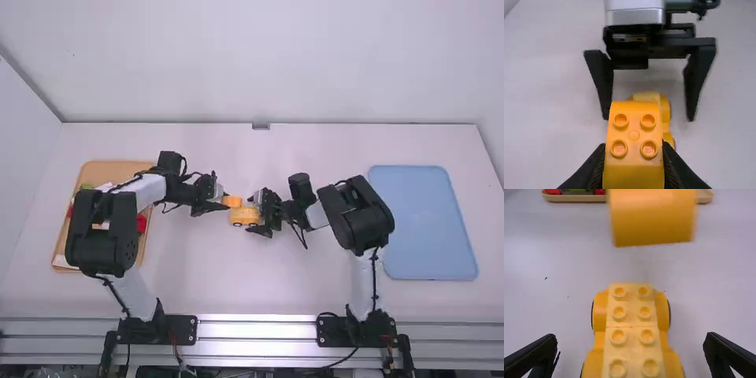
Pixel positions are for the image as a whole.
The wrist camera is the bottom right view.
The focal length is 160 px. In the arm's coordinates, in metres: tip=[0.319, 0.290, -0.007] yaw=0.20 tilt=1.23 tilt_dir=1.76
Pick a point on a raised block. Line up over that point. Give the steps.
Raised block: at (653, 216)
Where the gripper would land: (631, 342)
Error right in the image ~ 0.006 m
Error up in the image ~ 0.020 m
Image right, in the arm's axes = (cos(yaw), sin(yaw)) = (cos(0.20), sin(0.20)) = (0.980, 0.199)
Image up, in the arm's axes = (-sin(yaw), cos(yaw)) = (-0.199, 0.980)
Move = error right * image right + error up * image up = 0.006 * (0.980, 0.199) + 0.020 * (-0.199, 0.980) = (0.002, 0.021) m
Goal = tip + move = (0.319, 0.290) + (0.002, 0.021) = (0.321, 0.311) m
Length of the move = sqrt(0.002**2 + 0.021**2) = 0.021 m
Lined up already (within 0.02 m)? 0.021 >= 0.02, so no
